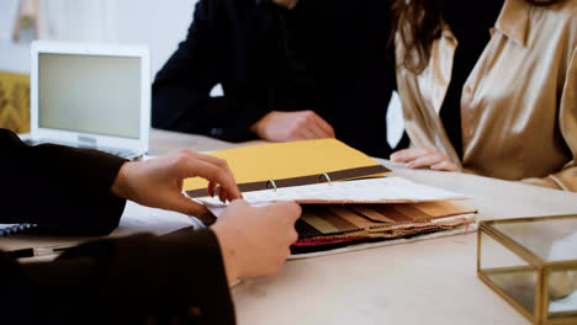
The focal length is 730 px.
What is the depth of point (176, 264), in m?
0.766
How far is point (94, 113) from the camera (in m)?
1.428
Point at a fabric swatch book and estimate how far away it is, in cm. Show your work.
Pixel: (339, 196)
Edges: (189, 179), (475, 223)
Size in the image = sqrt((475 - 189)**2 + (223 - 179)**2) = 289 px
Physical size ~ 40.3 cm
Distance = focal length * physical size / size in the image = 730 * 40.3 / 289 = 101.8 cm
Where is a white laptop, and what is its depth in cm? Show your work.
Pixel: (91, 96)
Edges: (31, 73), (149, 120)
Size in the image = sqrt((149 - 31)**2 + (120 - 73)**2) = 127 px
Physical size ~ 24.9 cm
Distance = focal length * physical size / size in the image = 730 * 24.9 / 127 = 143.1 cm
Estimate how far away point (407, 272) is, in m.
0.879
